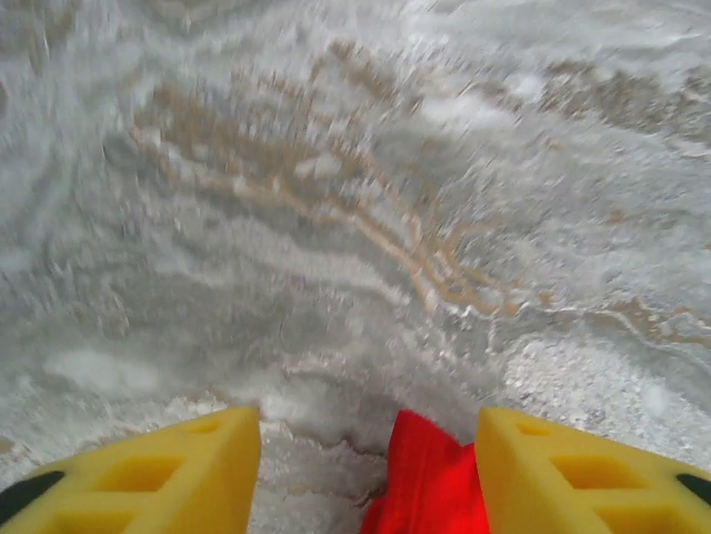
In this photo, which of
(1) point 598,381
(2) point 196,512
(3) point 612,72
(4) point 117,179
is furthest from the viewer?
(3) point 612,72

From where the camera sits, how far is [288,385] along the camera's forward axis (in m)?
0.14

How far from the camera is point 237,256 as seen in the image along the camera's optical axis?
0.15 metres

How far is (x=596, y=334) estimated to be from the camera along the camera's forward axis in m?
0.17

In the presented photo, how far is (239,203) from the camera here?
150mm

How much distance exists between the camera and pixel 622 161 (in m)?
0.18

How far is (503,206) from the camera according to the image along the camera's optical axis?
0.17 metres

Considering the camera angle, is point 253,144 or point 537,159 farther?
point 537,159

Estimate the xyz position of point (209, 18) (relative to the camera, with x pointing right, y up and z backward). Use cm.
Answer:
(-5.5, 9.1, -15.7)

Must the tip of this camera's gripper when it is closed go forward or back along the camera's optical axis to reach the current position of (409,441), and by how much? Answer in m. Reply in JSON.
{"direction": "forward", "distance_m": 0.042}

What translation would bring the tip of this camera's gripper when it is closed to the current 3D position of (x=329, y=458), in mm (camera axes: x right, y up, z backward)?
(-12, -29, -52)

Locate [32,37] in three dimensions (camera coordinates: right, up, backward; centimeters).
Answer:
(-11.0, 7.7, -14.5)

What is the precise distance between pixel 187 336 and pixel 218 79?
91 mm

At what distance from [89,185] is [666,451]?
23.2 cm

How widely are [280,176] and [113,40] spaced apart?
0.244 feet

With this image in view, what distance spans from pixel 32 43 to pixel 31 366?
0.11m

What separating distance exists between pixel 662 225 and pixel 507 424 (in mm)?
150

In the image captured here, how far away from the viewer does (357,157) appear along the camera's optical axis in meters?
0.16

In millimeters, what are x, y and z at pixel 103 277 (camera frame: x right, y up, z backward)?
(-83, -3, -139)

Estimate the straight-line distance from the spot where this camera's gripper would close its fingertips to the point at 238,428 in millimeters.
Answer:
28

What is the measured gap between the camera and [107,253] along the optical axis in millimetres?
140

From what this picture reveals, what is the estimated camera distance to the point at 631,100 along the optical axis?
0.19 metres

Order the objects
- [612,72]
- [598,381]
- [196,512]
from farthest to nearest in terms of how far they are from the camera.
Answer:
[612,72], [598,381], [196,512]

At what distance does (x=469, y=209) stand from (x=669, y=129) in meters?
0.10

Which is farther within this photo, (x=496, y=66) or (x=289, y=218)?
(x=496, y=66)

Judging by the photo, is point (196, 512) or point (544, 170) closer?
point (196, 512)

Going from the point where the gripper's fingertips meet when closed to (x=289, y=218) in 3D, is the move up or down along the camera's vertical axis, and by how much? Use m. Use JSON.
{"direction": "up", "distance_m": 0.052}
